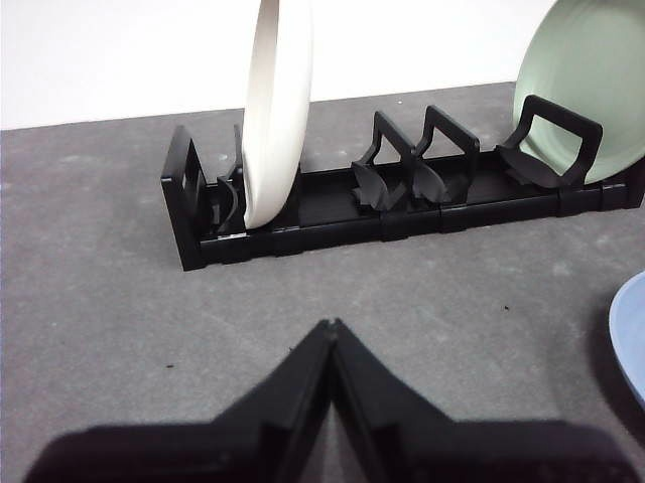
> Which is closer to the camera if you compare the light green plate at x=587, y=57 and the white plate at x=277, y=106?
the white plate
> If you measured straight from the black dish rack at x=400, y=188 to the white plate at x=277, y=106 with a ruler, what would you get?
15.5 cm
